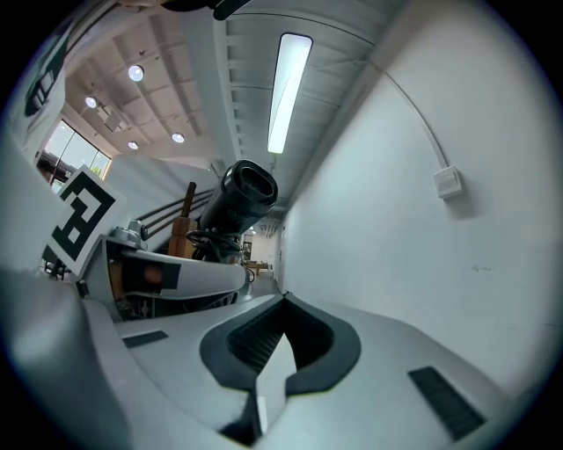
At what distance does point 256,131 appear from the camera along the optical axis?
61.69 inches

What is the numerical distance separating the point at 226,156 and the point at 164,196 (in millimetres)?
1991

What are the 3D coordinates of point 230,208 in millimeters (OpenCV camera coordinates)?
(-56, -19, 133)

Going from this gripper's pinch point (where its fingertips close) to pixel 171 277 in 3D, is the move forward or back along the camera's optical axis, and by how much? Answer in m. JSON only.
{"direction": "back", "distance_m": 0.037}

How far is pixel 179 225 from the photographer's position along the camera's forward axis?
95.7 centimetres

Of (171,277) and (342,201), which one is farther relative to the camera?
(342,201)

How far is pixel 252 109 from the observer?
123.9cm

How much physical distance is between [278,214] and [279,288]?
90.31 inches

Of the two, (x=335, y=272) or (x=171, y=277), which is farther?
(x=335, y=272)

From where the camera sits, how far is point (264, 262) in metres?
4.765

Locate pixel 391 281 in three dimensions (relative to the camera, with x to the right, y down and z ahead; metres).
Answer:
(0.478, 0.242, 0.469)

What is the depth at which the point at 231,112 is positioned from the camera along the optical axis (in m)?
1.199

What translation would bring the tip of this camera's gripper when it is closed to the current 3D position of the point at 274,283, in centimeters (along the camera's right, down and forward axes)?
(-27.5, 177.1, 399.5)

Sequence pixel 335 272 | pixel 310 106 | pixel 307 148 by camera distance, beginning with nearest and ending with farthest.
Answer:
pixel 335 272
pixel 310 106
pixel 307 148

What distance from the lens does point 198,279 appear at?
0.085 m

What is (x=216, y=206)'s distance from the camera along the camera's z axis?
141 millimetres

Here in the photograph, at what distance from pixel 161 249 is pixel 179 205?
1.185m

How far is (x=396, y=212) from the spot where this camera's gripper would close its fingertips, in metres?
0.660

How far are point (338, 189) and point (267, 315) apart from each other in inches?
46.34

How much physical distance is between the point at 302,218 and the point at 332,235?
1.088 meters

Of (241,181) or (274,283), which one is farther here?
(274,283)

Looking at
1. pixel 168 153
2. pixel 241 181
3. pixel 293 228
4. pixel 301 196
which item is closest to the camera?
pixel 241 181

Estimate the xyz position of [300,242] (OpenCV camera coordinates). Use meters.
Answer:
(0.269, 0.243, 2.108)

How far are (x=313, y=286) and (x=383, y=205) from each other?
1.077m

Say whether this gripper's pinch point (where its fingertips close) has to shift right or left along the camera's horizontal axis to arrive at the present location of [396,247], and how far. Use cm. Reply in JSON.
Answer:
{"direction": "right", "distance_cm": 50.1}

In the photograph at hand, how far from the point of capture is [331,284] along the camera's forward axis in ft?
3.278

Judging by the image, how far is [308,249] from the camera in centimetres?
168.3
